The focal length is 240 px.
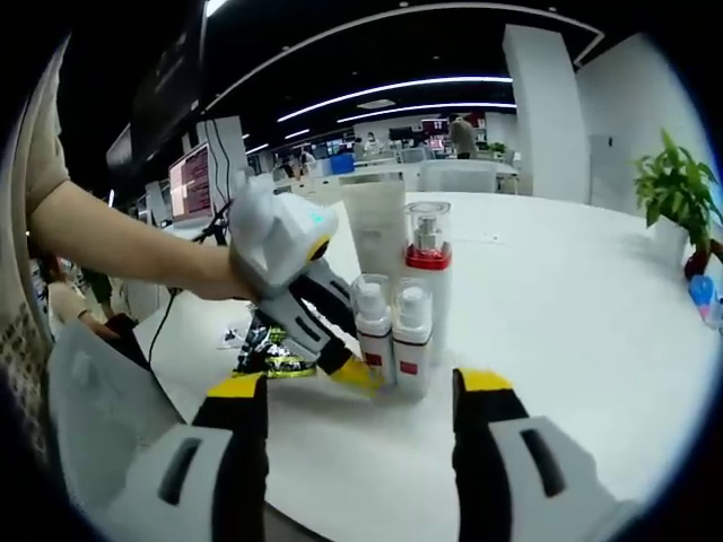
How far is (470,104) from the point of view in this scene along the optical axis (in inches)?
154.54

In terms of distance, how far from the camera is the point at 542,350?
20.6 centimetres

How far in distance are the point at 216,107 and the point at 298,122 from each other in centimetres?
202.3

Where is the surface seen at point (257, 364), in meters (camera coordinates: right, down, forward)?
(-0.131, 0.121, 0.268)

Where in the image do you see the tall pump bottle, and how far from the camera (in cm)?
(428, 265), 18.5 cm

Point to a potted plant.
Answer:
[676,192]

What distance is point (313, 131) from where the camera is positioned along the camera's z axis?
4.81 meters

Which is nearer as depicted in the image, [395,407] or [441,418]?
[441,418]

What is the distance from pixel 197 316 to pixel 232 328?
125mm

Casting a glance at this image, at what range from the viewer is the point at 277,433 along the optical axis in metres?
0.18

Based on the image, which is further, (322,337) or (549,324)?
(549,324)

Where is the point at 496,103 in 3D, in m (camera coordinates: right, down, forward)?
(3.071, -3.735, 3.652)

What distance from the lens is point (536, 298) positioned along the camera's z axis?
0.942 feet

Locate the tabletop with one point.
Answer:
(588,328)

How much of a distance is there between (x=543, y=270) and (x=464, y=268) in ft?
0.53

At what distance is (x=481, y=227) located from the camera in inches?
22.35

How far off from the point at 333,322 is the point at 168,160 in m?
5.54

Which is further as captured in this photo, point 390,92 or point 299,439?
point 390,92

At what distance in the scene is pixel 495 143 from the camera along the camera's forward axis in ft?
13.40

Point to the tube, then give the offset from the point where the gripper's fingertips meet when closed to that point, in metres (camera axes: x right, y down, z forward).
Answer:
(375, 232), offset (0.003, -0.089, 0.080)

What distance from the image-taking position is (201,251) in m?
0.19
